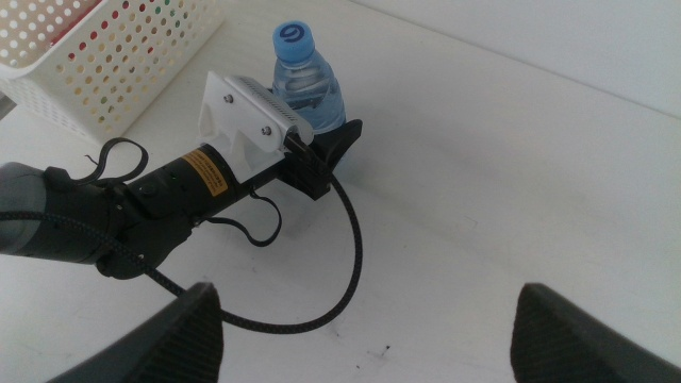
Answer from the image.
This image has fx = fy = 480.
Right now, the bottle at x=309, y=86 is 12.5 inches from the gripper tips.
